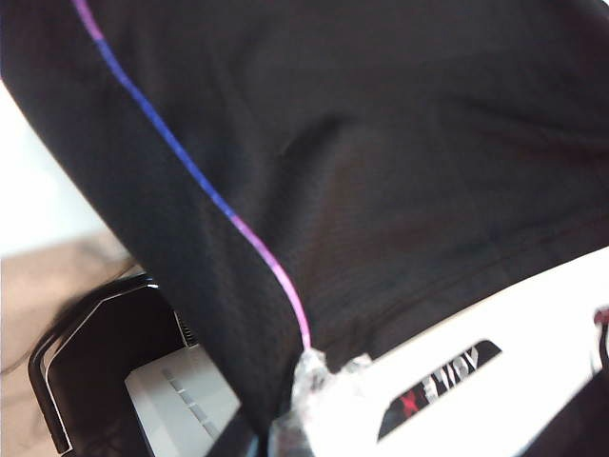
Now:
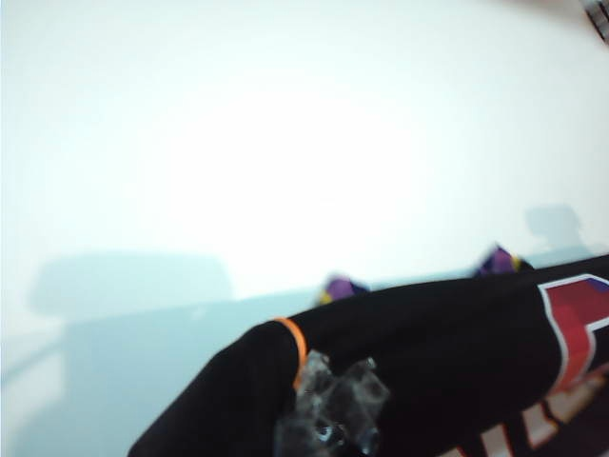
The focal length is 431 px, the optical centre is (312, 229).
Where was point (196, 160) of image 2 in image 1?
out of view
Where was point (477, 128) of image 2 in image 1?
out of view
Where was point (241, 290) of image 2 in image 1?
out of view
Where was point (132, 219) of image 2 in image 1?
out of view
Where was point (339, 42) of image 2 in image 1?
out of view
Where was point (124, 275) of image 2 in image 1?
out of view
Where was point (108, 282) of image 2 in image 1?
out of view
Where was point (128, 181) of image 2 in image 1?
out of view
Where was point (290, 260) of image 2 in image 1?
out of view
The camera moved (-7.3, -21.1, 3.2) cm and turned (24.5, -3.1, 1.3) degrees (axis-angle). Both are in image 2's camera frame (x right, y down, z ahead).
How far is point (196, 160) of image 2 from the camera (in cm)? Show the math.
Same point in image 1: out of view, so can't triangulate
Depth ≈ 25.0 cm
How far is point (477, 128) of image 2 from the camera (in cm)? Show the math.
Same point in image 1: out of view, so can't triangulate
Depth ≈ 41.1 cm
